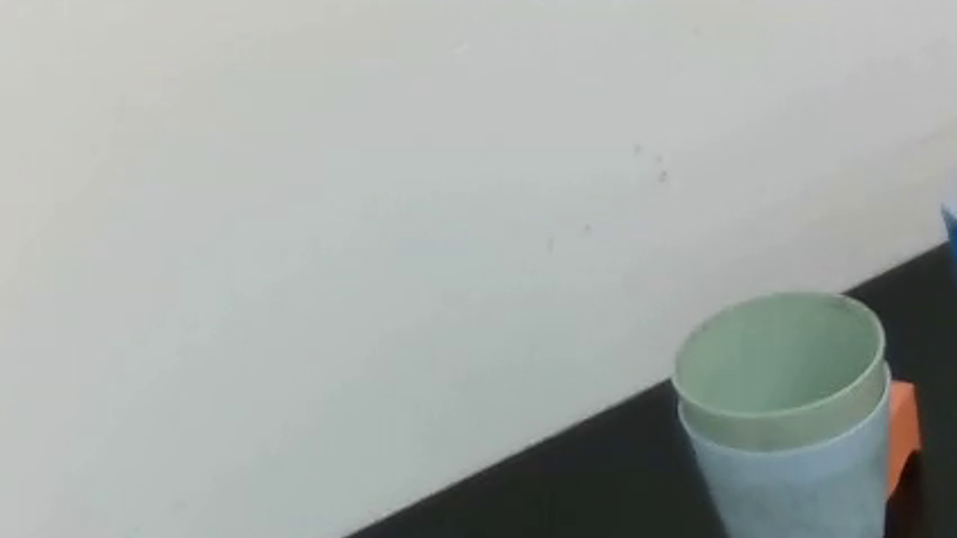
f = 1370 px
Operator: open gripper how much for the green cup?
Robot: ~0.081 meters
